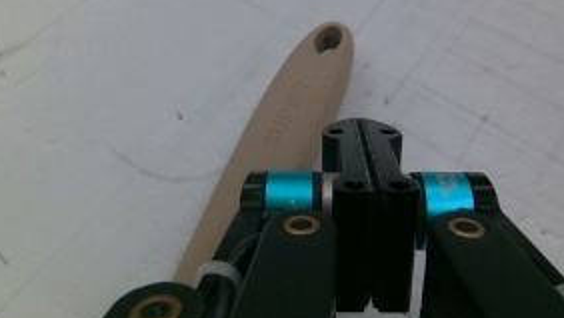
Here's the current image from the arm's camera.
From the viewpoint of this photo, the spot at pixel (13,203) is 5 in away.
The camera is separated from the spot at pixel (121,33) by 7 in.
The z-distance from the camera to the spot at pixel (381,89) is 6 in.
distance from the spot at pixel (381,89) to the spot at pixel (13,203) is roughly 5 in
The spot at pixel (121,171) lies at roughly 6 in from the camera.
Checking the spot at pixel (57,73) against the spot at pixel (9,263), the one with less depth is the spot at pixel (9,263).
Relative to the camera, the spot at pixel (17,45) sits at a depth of 7 in.
